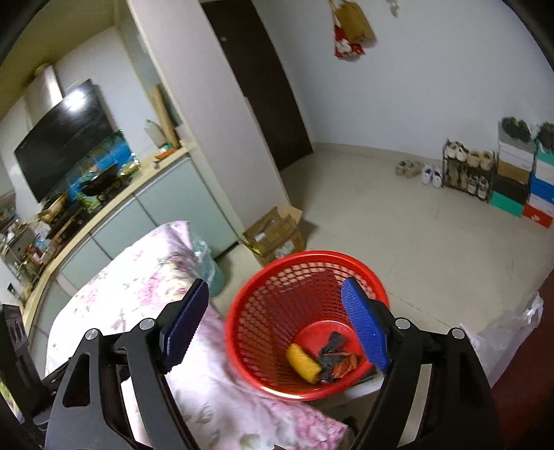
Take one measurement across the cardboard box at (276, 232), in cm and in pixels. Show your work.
Actual size ≈ 30.0 cm
Endpoints: (246, 245), (297, 225)
Apparent size = √((297 − 246)² + (245 − 225)²) = 55 px
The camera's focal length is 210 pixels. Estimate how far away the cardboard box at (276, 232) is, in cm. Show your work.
Depth = focal length × actual size / apparent size = 210 × 30.0 / 55 = 114.5 cm
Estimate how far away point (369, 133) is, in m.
1.690
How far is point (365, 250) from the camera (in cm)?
108.0
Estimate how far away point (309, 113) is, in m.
2.063
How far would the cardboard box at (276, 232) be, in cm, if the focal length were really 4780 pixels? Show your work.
Depth = focal length × actual size / apparent size = 4780 × 30.0 / 55 = 2607.3 cm
